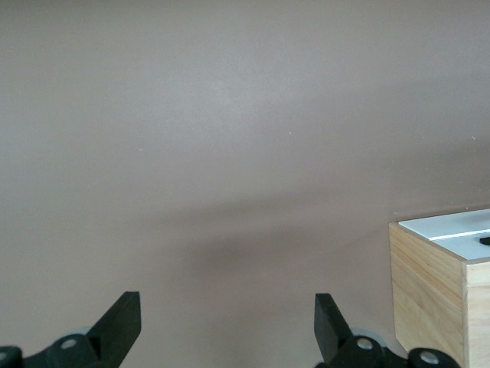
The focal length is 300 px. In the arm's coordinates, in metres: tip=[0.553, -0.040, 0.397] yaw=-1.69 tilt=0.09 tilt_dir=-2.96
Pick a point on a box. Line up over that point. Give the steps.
Box: at (439, 257)
Going straight down, the gripper lands at: (235, 182)
Error right in the picture ≈ 0.305 m
Error up in the picture ≈ -0.098 m
Picture right, in the arm's axes = (cos(yaw), sin(yaw)) = (cos(-1.69), sin(-1.69)) = (-0.119, -0.993)
Picture up, in the arm's axes = (-sin(yaw), cos(yaw)) = (0.993, -0.119)
Move = error right * picture right + error up * picture up = 0.305 * (-0.119, -0.993) + (-0.098) * (0.993, -0.119) = (-0.134, -0.291) m
Goal = tip + move = (0.553, -0.040) + (-0.134, -0.291) = (0.419, -0.331) m
Distance to move = sqrt((-0.134)^2 + (-0.291)^2) = 0.320 m
Already lined up (within 0.02 m)? 0.320 >= 0.02, so no
